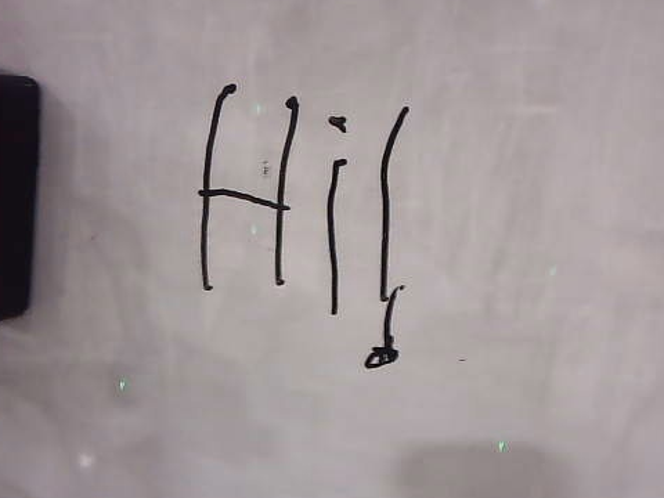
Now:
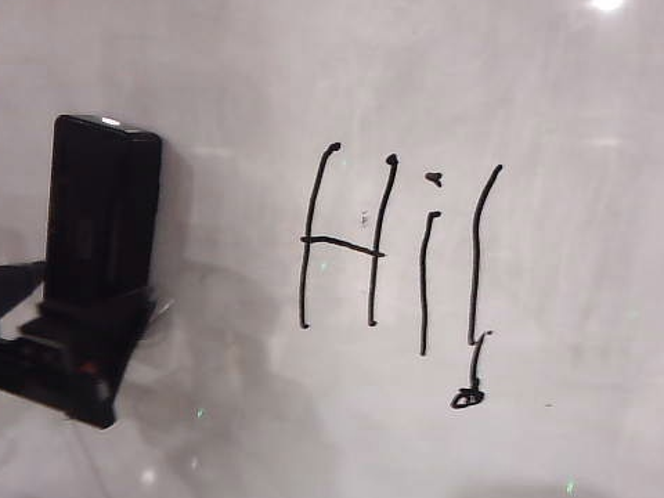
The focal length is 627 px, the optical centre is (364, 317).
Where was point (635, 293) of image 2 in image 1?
[546, 242]
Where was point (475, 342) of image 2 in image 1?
[387, 298]
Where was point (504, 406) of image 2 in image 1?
[419, 363]
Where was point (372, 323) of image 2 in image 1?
[280, 281]
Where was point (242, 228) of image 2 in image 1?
[134, 182]
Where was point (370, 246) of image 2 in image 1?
[273, 199]
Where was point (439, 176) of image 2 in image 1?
[343, 120]
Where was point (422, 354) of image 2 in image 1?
[333, 313]
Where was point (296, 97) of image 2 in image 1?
[184, 34]
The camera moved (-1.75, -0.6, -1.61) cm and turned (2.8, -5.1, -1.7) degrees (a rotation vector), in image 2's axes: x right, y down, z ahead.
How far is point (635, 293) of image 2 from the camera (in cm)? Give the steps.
Same point in image 1: (546, 242)
Lens distortion: small
With the camera's turn undone = (546, 242) rotated by (-2.8, 5.1, 1.7) degrees = (609, 278)
Disparity in x = 609 − 635 = -26 px
Pixels from centre = 609 − 364 = 245 px
Depth = (focal length × move right − pixels from centre × move ahead) ÷ disparity = (627 × (-1.75) − 245 × (-1.61)) ÷ (-26) = (-1097.25 − (-394.45)) ÷ (-26) = -702.8 ÷ (-26) = 27.0 cm
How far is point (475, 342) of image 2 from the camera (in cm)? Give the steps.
Same point in image 1: (387, 298)
Lens distortion: small
With the camera's turn undone = (387, 298) rotated by (-2.8, 5.1, 1.7) degrees = (443, 330)
Disparity in x = 443 − 475 = -32 px
Pixels from centre = 443 − 364 = 79 px
Depth = (focal length × move right − pixels from centre × move ahead) ÷ disparity = (627 × (-1.75) − 79 × (-1.61)) ÷ (-32) = (-1097.25 − (-127.19)) ÷ (-32) = -970.06 ÷ (-32) = 30.3 cm
